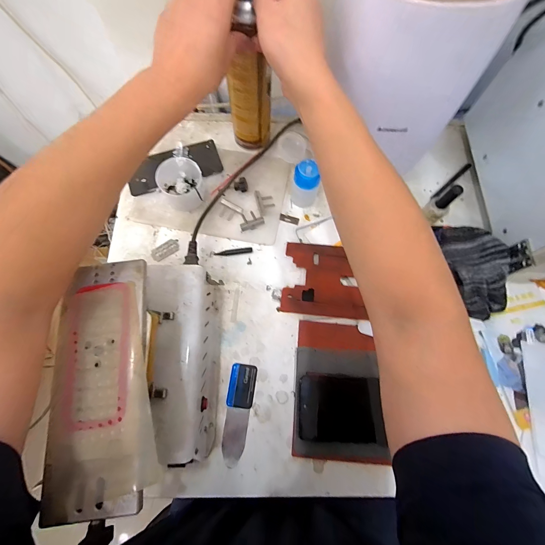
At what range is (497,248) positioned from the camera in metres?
0.388

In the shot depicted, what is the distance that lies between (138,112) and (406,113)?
30.2 cm

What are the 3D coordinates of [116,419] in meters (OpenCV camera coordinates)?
(-0.127, 0.120, 0.228)

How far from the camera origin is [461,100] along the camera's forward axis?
0.345m

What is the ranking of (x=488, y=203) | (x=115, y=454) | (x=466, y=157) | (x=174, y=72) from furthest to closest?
(x=466, y=157), (x=488, y=203), (x=174, y=72), (x=115, y=454)

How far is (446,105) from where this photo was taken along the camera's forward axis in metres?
0.342

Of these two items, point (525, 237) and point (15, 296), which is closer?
point (15, 296)

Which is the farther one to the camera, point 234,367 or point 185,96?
point 234,367

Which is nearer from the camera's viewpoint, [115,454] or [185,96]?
[115,454]

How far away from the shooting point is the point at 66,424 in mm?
227

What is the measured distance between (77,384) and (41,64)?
77.0cm

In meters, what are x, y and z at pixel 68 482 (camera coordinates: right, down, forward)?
(-0.157, 0.162, 0.216)

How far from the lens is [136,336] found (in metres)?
0.251

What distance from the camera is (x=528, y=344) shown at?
394 millimetres

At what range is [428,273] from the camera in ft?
0.687

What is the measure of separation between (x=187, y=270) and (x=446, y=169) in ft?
1.540

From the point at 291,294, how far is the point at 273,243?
89mm

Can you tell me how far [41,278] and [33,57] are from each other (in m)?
0.709

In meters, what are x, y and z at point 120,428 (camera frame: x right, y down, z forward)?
(-0.122, 0.126, 0.226)

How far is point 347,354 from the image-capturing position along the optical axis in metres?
0.369

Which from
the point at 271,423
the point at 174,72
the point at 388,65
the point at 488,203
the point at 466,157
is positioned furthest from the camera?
the point at 466,157

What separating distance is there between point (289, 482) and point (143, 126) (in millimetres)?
419

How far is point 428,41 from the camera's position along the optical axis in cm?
26.9
